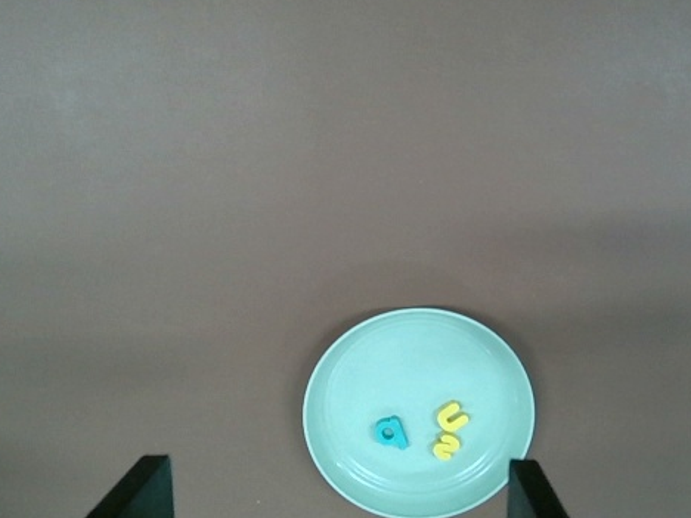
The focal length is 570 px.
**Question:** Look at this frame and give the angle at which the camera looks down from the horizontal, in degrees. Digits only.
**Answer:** 78

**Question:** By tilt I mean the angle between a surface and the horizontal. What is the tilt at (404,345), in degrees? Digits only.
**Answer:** 4

